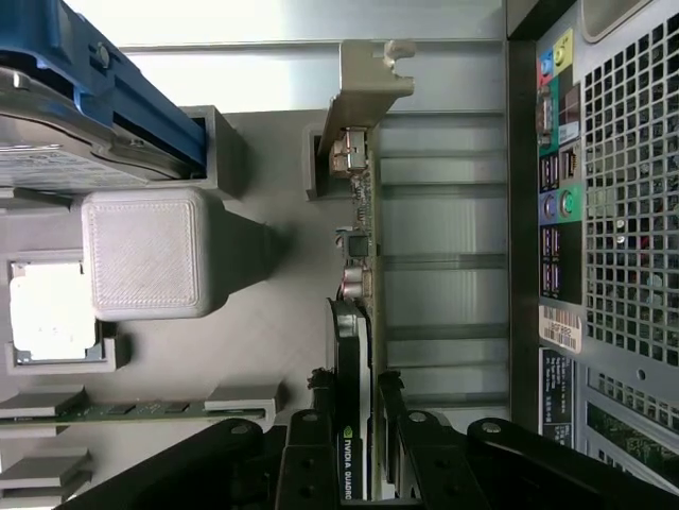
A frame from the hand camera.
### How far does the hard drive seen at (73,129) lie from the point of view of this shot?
roughly 11.2 cm

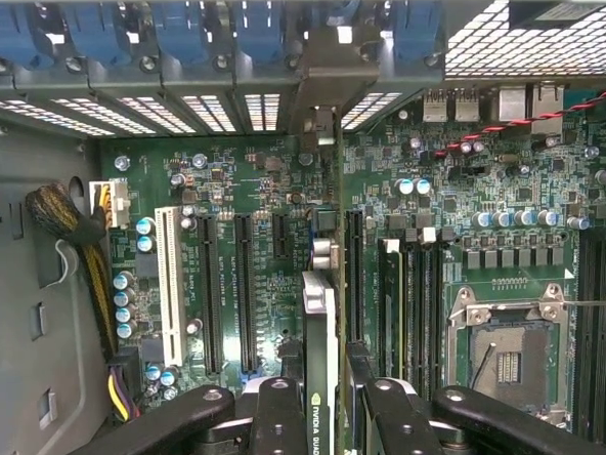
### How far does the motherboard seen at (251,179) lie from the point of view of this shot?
roughly 22.7 cm

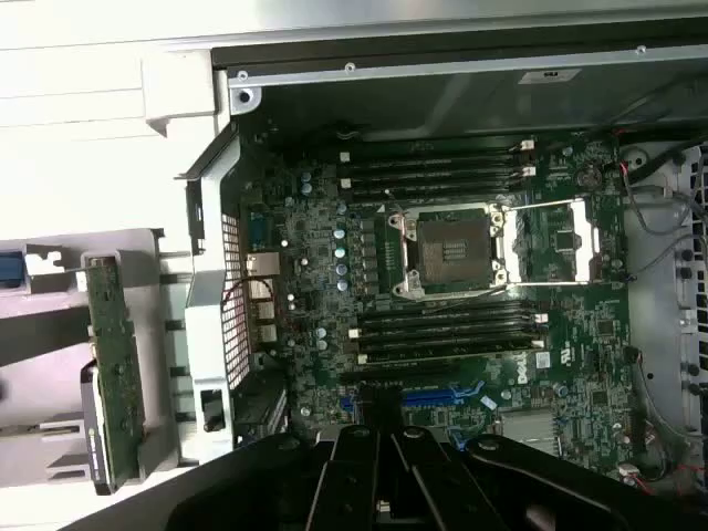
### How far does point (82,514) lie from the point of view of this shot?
roughly 37.8 cm

